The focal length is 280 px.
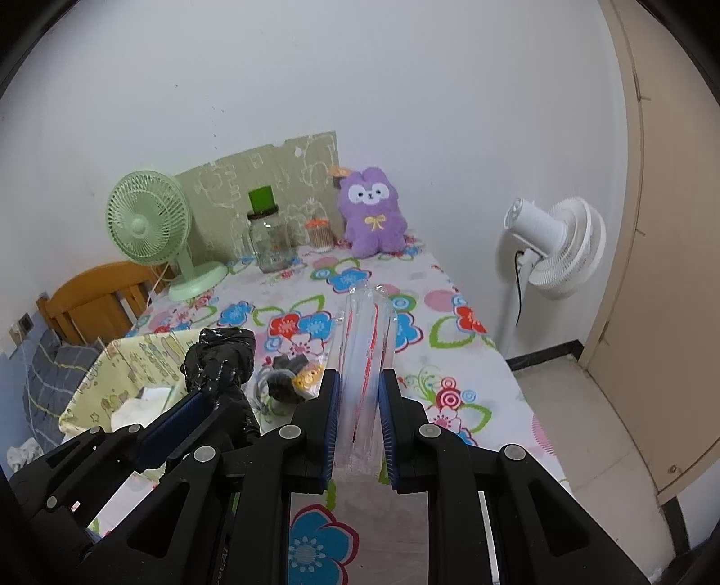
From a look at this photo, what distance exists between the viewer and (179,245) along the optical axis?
490 millimetres

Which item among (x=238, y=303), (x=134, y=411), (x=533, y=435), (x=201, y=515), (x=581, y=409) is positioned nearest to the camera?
(x=201, y=515)

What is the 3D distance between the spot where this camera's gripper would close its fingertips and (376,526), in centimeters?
14.7

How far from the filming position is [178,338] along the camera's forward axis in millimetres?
269

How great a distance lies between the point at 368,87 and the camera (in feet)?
1.637

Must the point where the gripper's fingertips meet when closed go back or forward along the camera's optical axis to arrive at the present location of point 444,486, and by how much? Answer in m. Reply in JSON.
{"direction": "back", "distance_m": 0.074}

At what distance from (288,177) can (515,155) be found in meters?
0.623

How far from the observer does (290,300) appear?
0.481m

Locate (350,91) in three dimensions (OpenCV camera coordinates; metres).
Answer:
(-0.017, -0.509, 0.504)

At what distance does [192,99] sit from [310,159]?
1.222 ft

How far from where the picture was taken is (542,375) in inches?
41.93

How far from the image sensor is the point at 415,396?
28.2cm

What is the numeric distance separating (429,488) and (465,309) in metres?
0.359

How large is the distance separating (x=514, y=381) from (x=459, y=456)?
10.12 inches

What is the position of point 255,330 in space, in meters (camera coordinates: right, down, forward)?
(-0.162, 0.036, 0.421)

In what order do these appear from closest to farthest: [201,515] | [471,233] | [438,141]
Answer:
[201,515] < [438,141] < [471,233]

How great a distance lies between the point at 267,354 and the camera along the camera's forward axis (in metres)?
0.370

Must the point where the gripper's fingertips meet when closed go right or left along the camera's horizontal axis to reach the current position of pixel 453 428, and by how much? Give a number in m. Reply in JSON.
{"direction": "right", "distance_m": 0.092}

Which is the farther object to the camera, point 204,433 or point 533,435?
point 533,435

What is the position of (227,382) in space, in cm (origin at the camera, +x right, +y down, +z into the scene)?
(-7.1, 4.0, 13.6)

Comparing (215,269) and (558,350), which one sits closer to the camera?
(215,269)

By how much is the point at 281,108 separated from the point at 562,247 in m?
0.753

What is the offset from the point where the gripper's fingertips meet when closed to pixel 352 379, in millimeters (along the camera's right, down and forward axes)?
(-4, -1, 6)

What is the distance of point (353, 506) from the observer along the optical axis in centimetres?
19.1

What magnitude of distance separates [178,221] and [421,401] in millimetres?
538

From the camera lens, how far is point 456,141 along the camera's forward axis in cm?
58.3

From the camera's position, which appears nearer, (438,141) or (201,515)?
(201,515)
